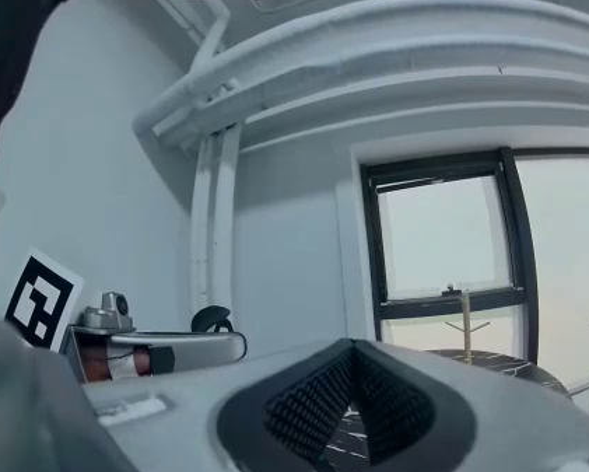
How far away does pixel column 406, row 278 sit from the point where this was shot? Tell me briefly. That's 113.2 centimeters.
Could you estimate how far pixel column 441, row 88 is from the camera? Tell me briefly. About 78.1 centimeters.
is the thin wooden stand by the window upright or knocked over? upright
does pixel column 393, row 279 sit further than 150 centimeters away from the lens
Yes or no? no
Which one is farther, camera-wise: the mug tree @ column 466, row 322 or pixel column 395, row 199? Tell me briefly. Pixel column 395, row 199.
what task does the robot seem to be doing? can't tell for sure, no object is clearly being handled
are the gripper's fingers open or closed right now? closed, tips together
